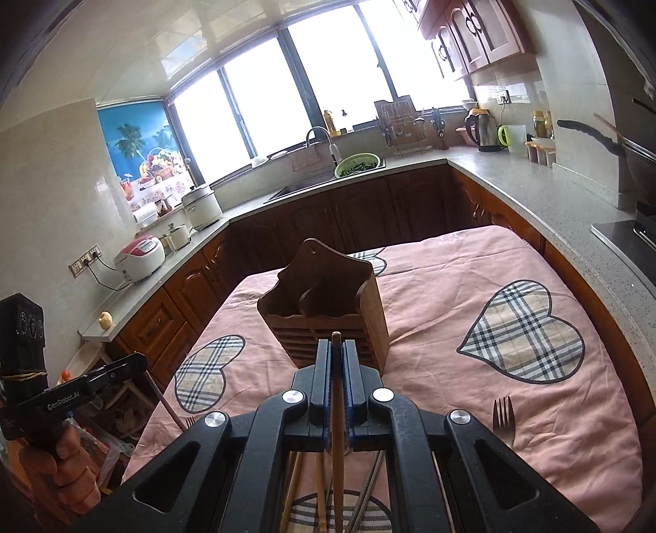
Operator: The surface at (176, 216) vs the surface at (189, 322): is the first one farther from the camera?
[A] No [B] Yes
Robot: [B]
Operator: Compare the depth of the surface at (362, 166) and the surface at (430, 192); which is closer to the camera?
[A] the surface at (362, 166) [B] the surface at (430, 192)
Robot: [B]
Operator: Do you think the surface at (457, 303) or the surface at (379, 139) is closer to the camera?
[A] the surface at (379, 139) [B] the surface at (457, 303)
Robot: [B]
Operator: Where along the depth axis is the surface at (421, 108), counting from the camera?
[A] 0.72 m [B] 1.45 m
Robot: [B]
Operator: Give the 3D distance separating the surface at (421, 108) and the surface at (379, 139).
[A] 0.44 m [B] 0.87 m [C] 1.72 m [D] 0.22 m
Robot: [A]
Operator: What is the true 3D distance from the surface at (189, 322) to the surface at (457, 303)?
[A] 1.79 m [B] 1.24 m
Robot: [B]
